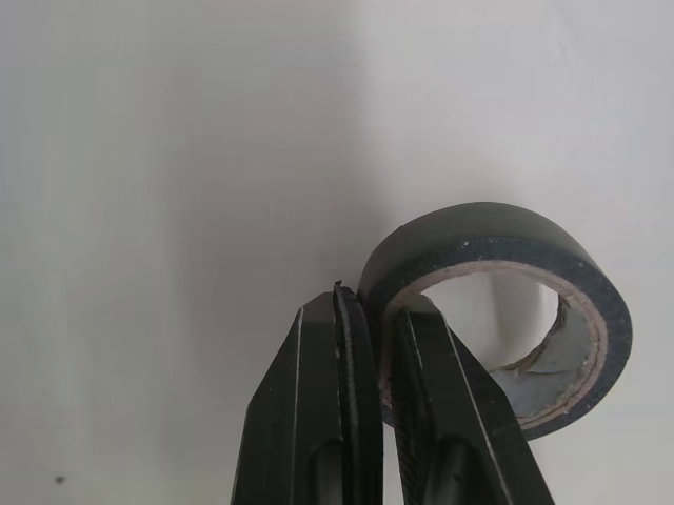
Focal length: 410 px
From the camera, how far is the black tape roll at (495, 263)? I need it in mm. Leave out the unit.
75
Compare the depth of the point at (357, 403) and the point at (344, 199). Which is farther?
point at (344, 199)
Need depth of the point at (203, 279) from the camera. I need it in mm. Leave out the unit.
108
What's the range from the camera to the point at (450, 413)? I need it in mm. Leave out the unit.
60
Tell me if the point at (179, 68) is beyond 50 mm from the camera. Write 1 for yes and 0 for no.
1
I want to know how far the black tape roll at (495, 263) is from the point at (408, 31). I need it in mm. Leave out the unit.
62
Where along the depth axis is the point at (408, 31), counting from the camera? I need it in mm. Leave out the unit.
100
